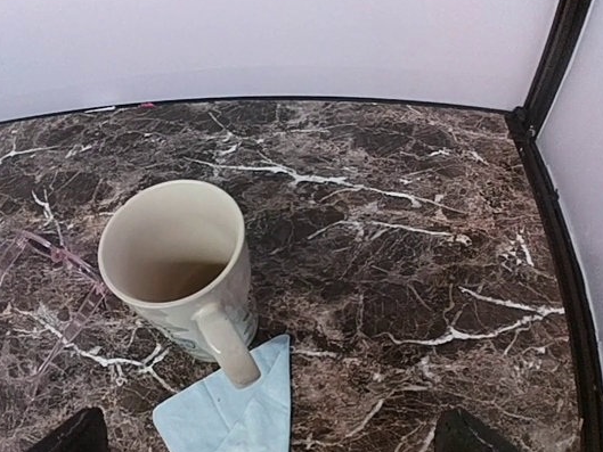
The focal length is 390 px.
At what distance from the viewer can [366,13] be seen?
436mm

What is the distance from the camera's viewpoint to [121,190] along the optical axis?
1.430 ft

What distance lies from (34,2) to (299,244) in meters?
0.51

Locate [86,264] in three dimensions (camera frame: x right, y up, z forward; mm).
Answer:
(-232, -41, 376)

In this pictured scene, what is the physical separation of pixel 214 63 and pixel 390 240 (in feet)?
1.13

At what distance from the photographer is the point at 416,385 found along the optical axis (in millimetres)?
296

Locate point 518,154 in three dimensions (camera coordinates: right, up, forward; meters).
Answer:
(0.293, 0.097, 0.469)

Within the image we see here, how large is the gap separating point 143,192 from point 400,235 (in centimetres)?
24.9

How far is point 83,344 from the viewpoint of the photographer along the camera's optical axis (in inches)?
12.70

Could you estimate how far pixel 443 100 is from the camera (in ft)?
1.74

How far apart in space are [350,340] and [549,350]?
19.3 centimetres

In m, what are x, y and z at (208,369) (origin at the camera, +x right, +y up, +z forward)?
(-0.078, -0.122, 0.310)

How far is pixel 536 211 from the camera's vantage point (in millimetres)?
395

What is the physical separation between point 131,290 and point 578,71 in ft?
1.84

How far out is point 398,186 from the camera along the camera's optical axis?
0.42 meters

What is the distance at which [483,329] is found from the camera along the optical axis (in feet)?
1.05

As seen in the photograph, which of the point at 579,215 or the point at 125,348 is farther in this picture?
the point at 579,215

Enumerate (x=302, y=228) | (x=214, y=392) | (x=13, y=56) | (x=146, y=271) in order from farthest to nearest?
(x=13, y=56) → (x=302, y=228) → (x=214, y=392) → (x=146, y=271)

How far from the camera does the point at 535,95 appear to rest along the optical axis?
1.589 feet

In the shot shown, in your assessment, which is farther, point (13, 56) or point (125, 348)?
point (13, 56)

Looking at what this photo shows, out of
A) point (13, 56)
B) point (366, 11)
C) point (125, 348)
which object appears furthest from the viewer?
point (13, 56)

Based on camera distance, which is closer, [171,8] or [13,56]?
[171,8]

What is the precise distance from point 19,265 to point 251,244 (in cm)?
28.4
